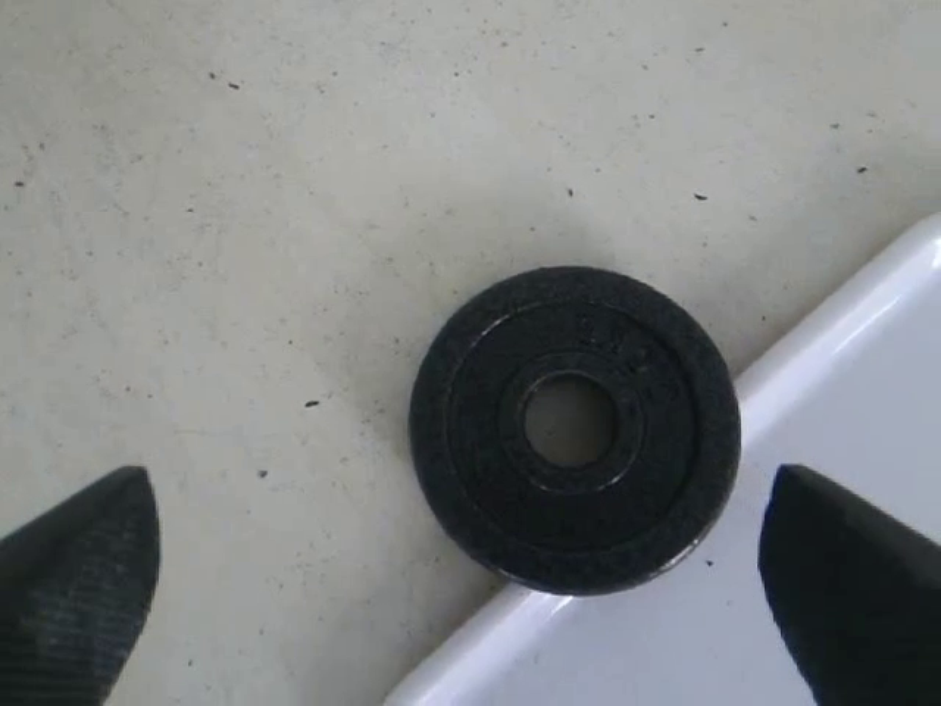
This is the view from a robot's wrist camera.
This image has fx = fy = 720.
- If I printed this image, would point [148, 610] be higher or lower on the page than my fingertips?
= lower
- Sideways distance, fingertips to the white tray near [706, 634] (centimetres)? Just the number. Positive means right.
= 7.1
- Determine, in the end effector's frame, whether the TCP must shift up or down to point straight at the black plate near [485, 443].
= down
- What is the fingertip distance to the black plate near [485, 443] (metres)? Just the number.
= 0.084
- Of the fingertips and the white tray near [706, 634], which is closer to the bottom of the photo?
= the white tray near [706, 634]
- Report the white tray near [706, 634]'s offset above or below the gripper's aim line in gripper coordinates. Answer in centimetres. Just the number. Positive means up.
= -8.7
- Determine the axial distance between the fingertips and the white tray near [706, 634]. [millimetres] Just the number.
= 65
